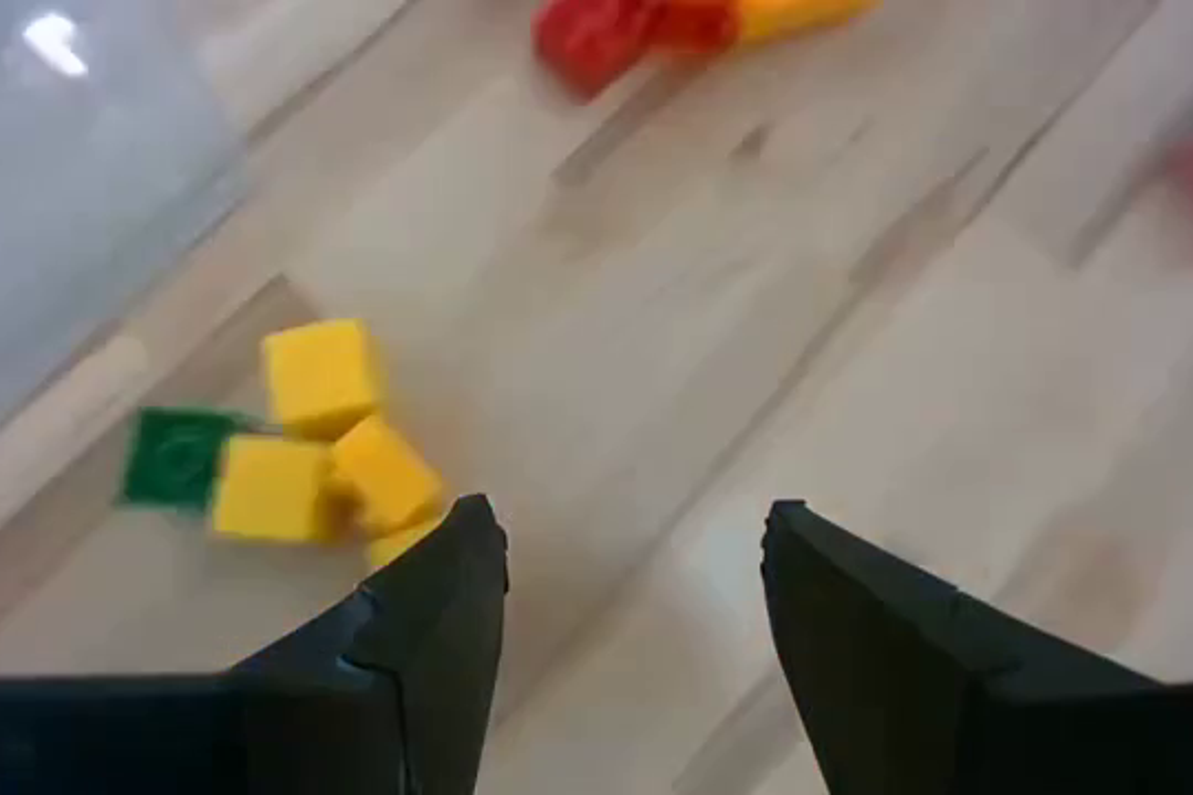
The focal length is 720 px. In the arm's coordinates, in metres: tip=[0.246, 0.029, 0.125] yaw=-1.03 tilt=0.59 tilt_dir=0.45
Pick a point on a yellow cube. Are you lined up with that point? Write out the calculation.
Yellow cube: pixel (323, 372)
Where the gripper would land: (579, 555)
Offset right in the image ≈ -0.082 m
Offset up in the image ≈ 0.055 m
Image right, in the arm's axes = (cos(yaw), sin(yaw)) = (cos(-1.03), sin(-1.03)) = (0.515, -0.857)
Image up, in the arm's axes = (-sin(yaw), cos(yaw)) = (0.857, 0.515)
Move = offset right · image right + offset up · image up = -0.082 · (0.515, -0.857) + 0.055 · (0.857, 0.515) = (0.005, 0.099) m
Goal = tip + move = (0.246, 0.029) + (0.005, 0.099) = (0.251, 0.128) m
Length of the move = √(0.005² + 0.099²) = 0.099 m
Lined up (within 0.02 m)? 0.099 ≥ 0.02, so no
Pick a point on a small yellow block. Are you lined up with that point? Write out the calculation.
Small yellow block: pixel (381, 471)
Where the gripper would land: (579, 555)
Offset right in the image ≈ -0.061 m
Offset up in the image ≈ 0.024 m
Image right, in the arm's axes = (cos(yaw), sin(yaw)) = (cos(-1.03), sin(-1.03)) = (0.515, -0.857)
Image up, in the arm's axes = (-sin(yaw), cos(yaw)) = (0.857, 0.515)
Move = offset right · image right + offset up · image up = -0.061 · (0.515, -0.857) + 0.024 · (0.857, 0.515) = (-0.011, 0.065) m
Goal = tip + move = (0.246, 0.029) + (-0.011, 0.065) = (0.235, 0.094) m
Length of the move = √((-0.011)² + 0.065²) = 0.066 m
Lined up (within 0.02 m)? 0.066 ≥ 0.02, so no
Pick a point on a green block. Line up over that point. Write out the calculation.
Green block: pixel (180, 433)
Where the gripper would land: (579, 555)
Offset right in the image ≈ -0.128 m
Offset up in the image ≈ 0.037 m
Image right, in the arm's axes = (cos(yaw), sin(yaw)) = (cos(-1.03), sin(-1.03)) = (0.515, -0.857)
Image up, in the arm's axes = (-sin(yaw), cos(yaw)) = (0.857, 0.515)
Move = offset right · image right + offset up · image up = -0.128 · (0.515, -0.857) + 0.037 · (0.857, 0.515) = (-0.034, 0.129) m
Goal = tip + move = (0.246, 0.029) + (-0.034, 0.129) = (0.212, 0.158) m
Length of the move = √((-0.034)² + 0.129²) = 0.133 m
Lined up before the move (within 0.02 m)? 0.133 ≥ 0.02, so no
